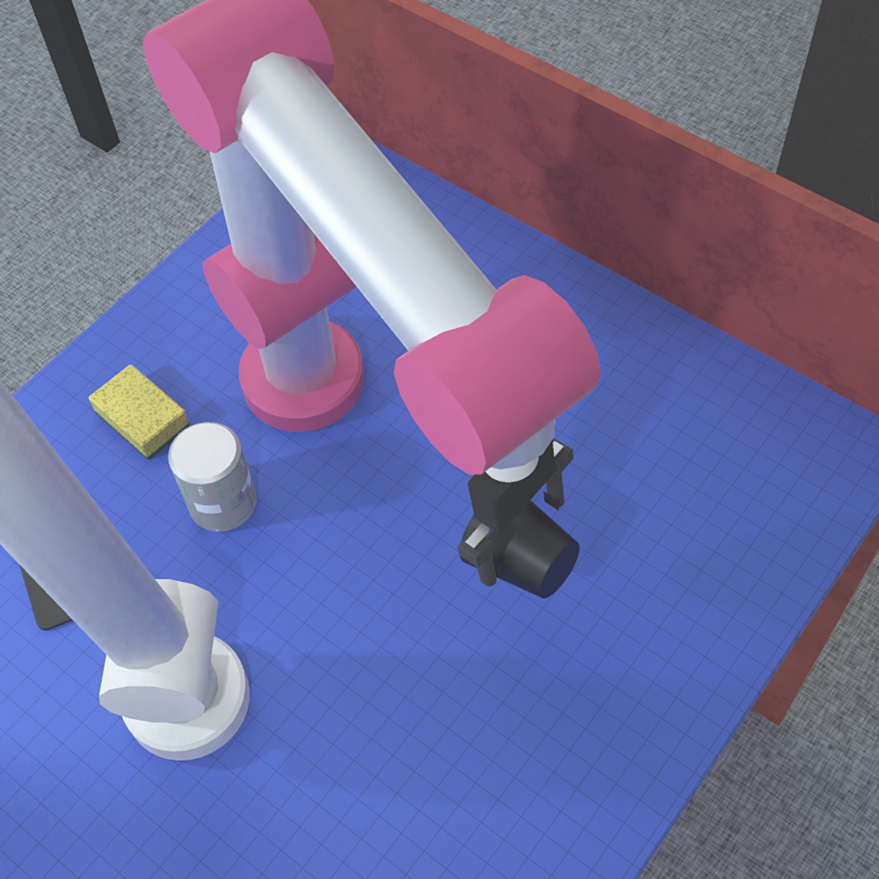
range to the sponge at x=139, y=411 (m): 1.41
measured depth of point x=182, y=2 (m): 3.19
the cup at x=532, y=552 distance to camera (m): 1.15
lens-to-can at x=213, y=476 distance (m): 1.27
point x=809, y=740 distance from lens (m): 2.13
